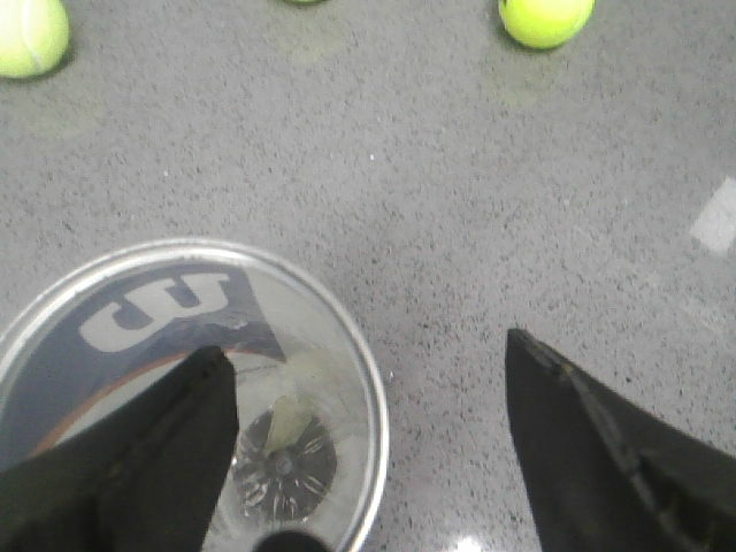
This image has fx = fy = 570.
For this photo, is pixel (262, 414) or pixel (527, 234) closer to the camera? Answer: pixel (262, 414)
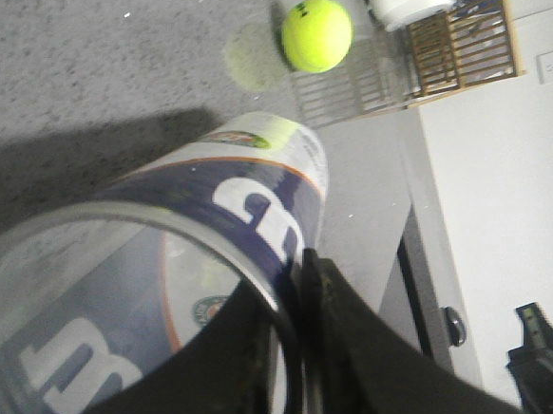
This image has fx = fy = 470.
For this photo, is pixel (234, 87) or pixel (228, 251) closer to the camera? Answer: pixel (228, 251)
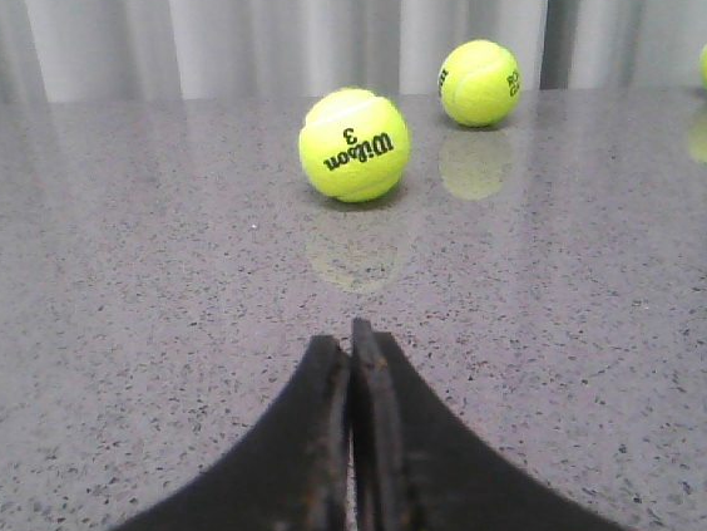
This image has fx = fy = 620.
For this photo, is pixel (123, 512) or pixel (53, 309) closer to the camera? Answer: pixel (123, 512)
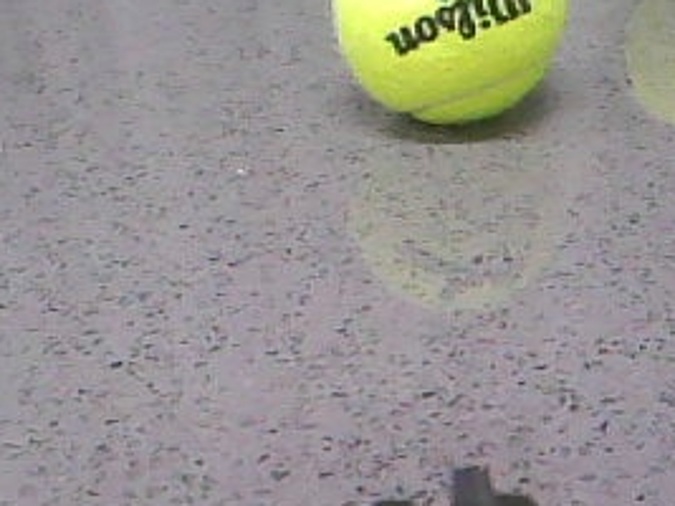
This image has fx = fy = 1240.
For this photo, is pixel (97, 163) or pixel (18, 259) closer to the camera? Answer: pixel (18, 259)
